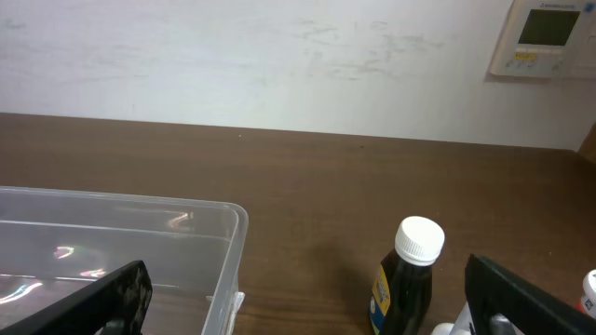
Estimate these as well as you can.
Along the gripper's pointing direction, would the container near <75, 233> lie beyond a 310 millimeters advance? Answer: no
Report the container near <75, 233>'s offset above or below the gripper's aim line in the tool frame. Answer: down 87 millimeters
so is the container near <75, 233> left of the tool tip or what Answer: yes
